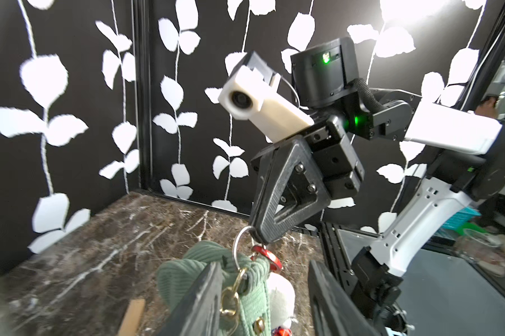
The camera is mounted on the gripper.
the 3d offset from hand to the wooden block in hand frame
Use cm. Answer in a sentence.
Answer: 24.7cm left, 31.2cm down and 14.1cm forward to get there.
